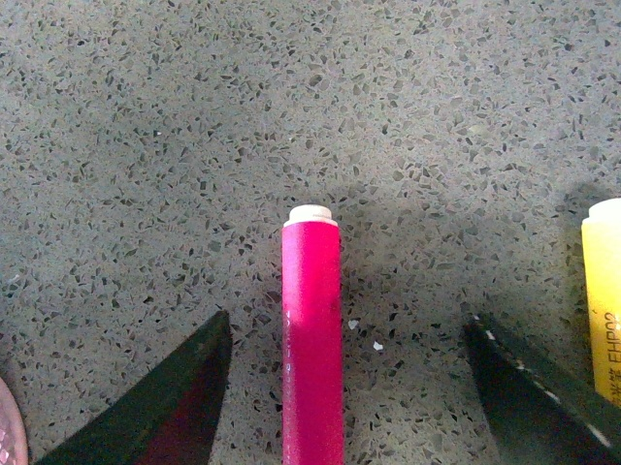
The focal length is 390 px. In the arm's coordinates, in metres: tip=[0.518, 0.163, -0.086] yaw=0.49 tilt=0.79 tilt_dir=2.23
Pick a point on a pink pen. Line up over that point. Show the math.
Pink pen: pixel (311, 239)
Going straight down, the gripper lands at: (341, 323)
Gap right in the image: about -0.007 m
Gap up in the image: about 0.021 m
Image right, in the arm's axes = (cos(yaw), sin(yaw)) = (cos(0.49), sin(0.49)) = (0.882, 0.471)
Image up, in the arm's axes = (-sin(yaw), cos(yaw)) = (-0.471, 0.882)
Move = gap right * image right + gap up * image up = -0.007 * (0.882, 0.471) + 0.021 * (-0.471, 0.882) = (-0.016, 0.015) m
Goal = tip + move = (0.518, 0.163) + (-0.016, 0.015) = (0.502, 0.178) m
Distance to move = sqrt((-0.016)^2 + 0.015^2) = 0.022 m
Already lined up (within 0.02 m)? 0.022 >= 0.02, so no
